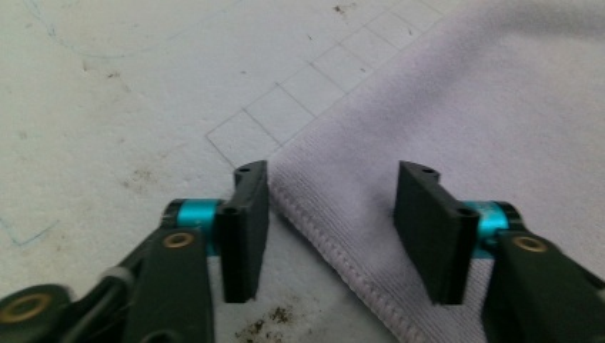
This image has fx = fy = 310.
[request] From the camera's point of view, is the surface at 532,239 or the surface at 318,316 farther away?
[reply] surface at 318,316
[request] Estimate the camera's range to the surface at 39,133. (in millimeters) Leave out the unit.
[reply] 121
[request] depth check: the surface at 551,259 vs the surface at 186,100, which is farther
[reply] surface at 186,100
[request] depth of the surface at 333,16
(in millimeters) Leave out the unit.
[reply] 159
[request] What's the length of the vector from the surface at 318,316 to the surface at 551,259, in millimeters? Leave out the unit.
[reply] 63
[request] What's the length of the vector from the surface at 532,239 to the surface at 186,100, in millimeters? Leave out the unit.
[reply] 127
